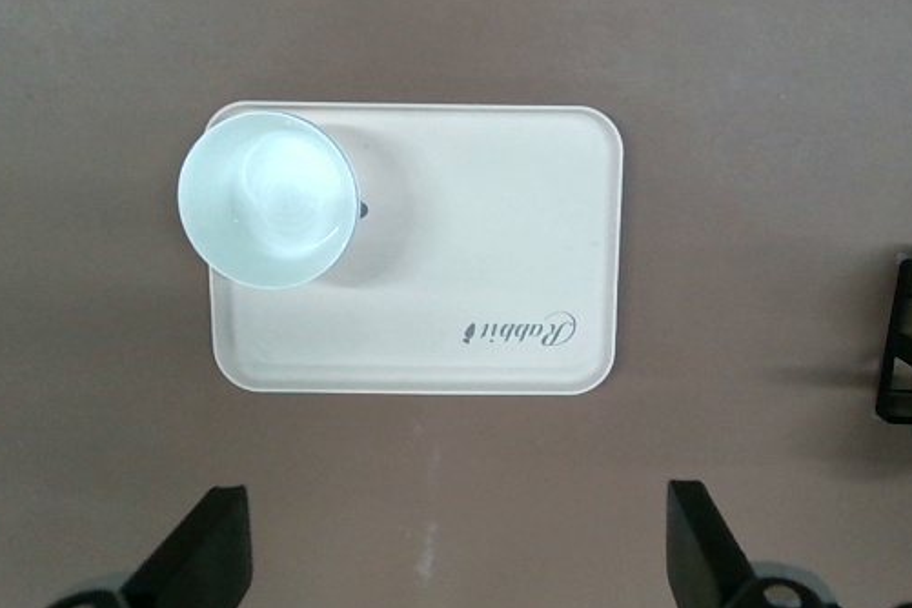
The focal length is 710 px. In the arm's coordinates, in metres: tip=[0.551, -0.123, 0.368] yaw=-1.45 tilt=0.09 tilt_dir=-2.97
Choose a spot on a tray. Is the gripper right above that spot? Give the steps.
Tray: at (465, 241)
Spot straight below the gripper: (490, 224)
Gap right in the image: about -0.019 m
Gap up in the image: about -0.012 m
Image right, in the arm's axes = (cos(yaw), sin(yaw)) = (cos(-1.45), sin(-1.45)) = (0.121, -0.993)
Image up, in the arm's axes = (-sin(yaw), cos(yaw)) = (0.993, 0.121)
Move = gap right * image right + gap up * image up = -0.019 * (0.121, -0.993) + (-0.012) * (0.993, 0.121) = (-0.014, 0.017) m
New position = tip + move = (0.551, -0.123) + (-0.014, 0.017) = (0.537, -0.106) m
Length of the move = sqrt((-0.014)^2 + 0.017^2) = 0.022 m
Lined up (within 0.02 m)? 0.022 >= 0.02, so no
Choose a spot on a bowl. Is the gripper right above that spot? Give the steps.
Bowl: at (270, 195)
Spot straight below the gripper: (490, 224)
Gap right in the image: about -0.158 m
Gap up in the image: about 0.027 m
Image right, in the arm's axes = (cos(yaw), sin(yaw)) = (cos(-1.45), sin(-1.45)) = (0.121, -0.993)
Image up, in the arm's axes = (-sin(yaw), cos(yaw)) = (0.993, 0.121)
Move = gap right * image right + gap up * image up = -0.158 * (0.121, -0.993) + 0.027 * (0.993, 0.121) = (0.008, 0.160) m
New position = tip + move = (0.551, -0.123) + (0.008, 0.160) = (0.559, 0.037) m
Length of the move = sqrt(0.008^2 + 0.160^2) = 0.160 m
Lined up (within 0.02 m)? 0.160 >= 0.02, so no
